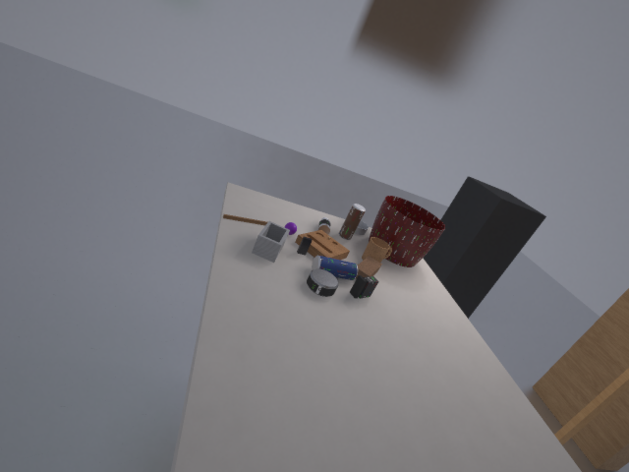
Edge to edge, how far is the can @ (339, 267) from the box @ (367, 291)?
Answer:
Approx. 3.9 cm.
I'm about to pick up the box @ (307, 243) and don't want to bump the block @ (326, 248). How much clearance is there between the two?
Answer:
Approx. 1.7 cm.
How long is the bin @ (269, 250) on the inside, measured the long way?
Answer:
Approx. 9.5 cm.
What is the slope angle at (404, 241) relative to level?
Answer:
Approx. 84 deg.
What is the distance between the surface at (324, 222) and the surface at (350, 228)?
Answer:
Approx. 10.2 cm.
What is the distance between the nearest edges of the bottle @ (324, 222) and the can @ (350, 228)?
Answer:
Approx. 4.4 cm.
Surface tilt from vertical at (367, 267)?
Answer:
Approx. 89 deg.
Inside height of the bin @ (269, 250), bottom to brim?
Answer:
Approx. 5.2 cm.
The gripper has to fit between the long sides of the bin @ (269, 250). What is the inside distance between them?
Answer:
Approx. 5.2 cm.
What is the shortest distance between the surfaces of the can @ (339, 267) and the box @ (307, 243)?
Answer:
Approx. 5.5 cm.
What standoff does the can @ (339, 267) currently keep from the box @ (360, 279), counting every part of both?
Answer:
Approx. 4.2 cm.
